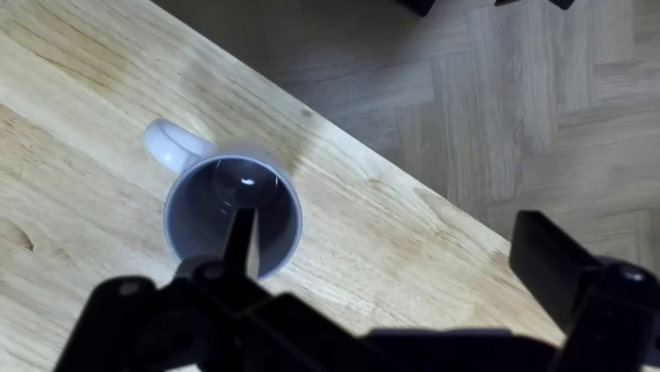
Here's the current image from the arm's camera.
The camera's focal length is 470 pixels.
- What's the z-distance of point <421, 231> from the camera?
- 17.3 inches.
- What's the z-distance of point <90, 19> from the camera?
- 14.4 inches.
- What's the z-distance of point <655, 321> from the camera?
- 3.8 inches.
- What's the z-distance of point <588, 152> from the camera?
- 46.1 inches.
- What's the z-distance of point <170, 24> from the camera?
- 14.7 inches.
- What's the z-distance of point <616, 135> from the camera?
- 46.0 inches.
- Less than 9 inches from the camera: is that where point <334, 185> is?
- No.
